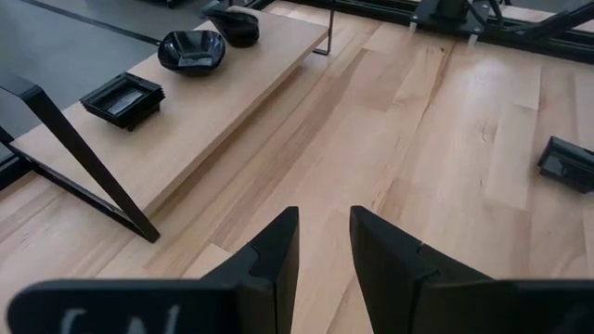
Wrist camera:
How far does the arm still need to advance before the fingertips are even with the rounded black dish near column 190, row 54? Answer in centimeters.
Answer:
32.0 centimeters
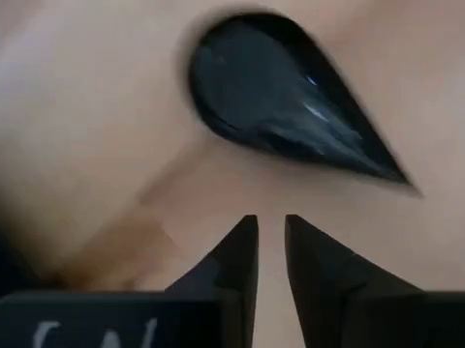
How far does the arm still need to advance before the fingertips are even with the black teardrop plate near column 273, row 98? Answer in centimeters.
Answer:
2.2 centimeters
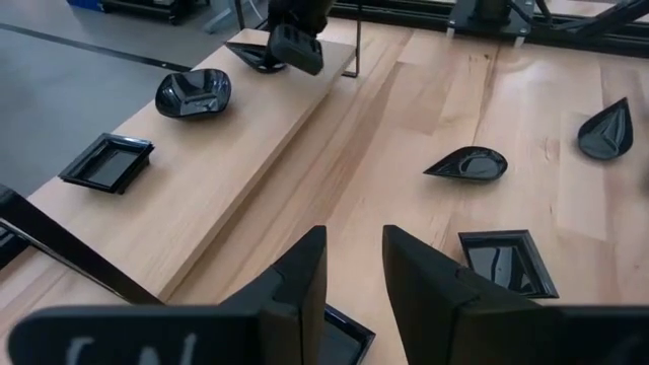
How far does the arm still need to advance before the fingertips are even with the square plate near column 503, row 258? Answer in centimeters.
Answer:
15.2 centimeters
